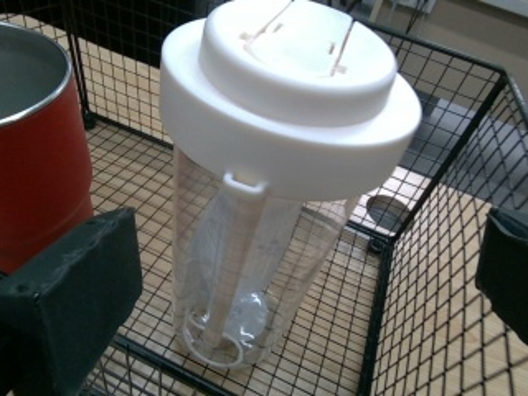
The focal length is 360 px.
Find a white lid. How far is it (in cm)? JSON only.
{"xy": [292, 91], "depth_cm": 8.8}
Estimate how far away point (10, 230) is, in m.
0.145
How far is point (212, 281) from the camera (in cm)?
14.3
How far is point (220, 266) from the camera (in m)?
0.132
